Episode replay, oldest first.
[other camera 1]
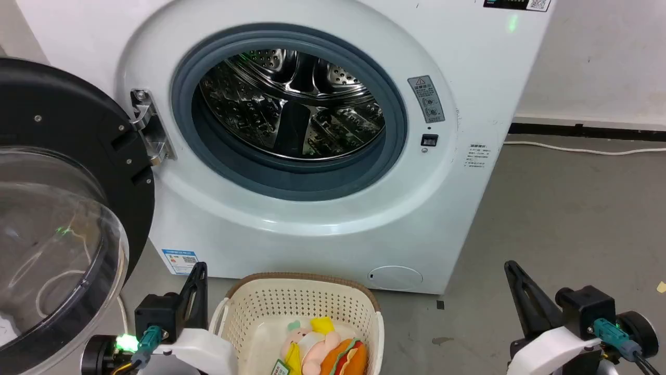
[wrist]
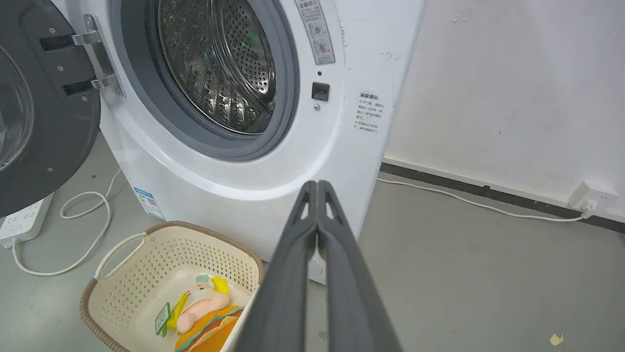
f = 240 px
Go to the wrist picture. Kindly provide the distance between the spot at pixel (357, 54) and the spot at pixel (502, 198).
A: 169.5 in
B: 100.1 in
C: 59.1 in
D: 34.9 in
D: 34.9 in
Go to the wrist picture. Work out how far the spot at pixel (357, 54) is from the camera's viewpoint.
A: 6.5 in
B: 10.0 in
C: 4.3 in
B: 10.0 in
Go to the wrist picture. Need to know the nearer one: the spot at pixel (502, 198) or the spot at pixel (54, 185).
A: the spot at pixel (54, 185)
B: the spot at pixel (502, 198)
A: the spot at pixel (54, 185)
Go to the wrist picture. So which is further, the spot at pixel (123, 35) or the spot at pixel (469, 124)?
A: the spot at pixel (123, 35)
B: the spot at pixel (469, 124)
B: the spot at pixel (469, 124)
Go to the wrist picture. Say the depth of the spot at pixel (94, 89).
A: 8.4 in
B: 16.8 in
B: 16.8 in
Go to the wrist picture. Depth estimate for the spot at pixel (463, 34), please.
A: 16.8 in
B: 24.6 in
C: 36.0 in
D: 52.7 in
B: 24.6 in
